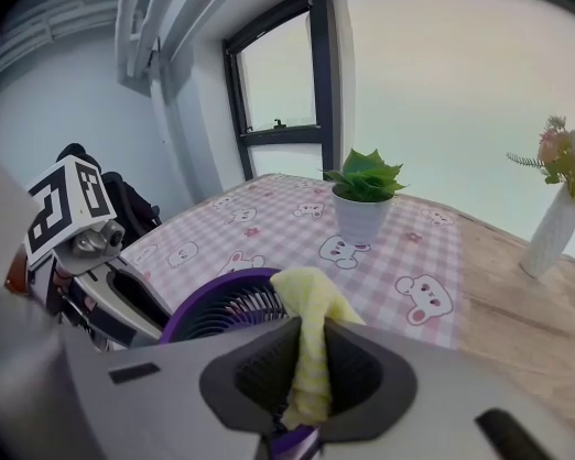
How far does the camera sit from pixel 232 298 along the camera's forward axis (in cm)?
16.7

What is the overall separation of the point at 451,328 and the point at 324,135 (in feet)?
3.140

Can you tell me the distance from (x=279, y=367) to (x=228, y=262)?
0.845 ft

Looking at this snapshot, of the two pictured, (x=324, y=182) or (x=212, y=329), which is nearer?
(x=212, y=329)

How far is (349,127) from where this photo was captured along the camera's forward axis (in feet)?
2.631

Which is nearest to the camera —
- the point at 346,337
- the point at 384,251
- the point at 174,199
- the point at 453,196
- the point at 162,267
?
the point at 346,337

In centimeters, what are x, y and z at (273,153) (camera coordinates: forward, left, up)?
(126.1, 11.8, 60.1)

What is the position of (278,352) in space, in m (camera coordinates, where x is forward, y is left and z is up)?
(0.079, 0.007, -0.067)

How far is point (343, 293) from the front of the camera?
21.6 cm

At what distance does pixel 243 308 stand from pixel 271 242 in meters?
0.181

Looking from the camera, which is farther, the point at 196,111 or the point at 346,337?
the point at 196,111

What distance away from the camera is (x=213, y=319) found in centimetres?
15.5

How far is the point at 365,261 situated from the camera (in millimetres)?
256

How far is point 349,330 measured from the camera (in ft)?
0.269

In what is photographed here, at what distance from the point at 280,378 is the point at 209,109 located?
1.620m

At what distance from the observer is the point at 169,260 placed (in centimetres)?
35.1

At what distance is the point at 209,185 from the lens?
1.638 meters

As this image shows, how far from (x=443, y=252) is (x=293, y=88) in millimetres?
1189

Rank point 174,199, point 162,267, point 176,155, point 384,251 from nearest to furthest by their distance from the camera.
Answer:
point 384,251
point 162,267
point 176,155
point 174,199

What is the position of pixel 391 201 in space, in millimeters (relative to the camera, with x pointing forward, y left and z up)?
(225, -159, 45)

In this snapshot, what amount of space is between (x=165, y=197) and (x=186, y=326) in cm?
212.7

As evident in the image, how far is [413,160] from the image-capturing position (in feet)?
2.113

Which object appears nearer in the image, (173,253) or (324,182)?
(173,253)
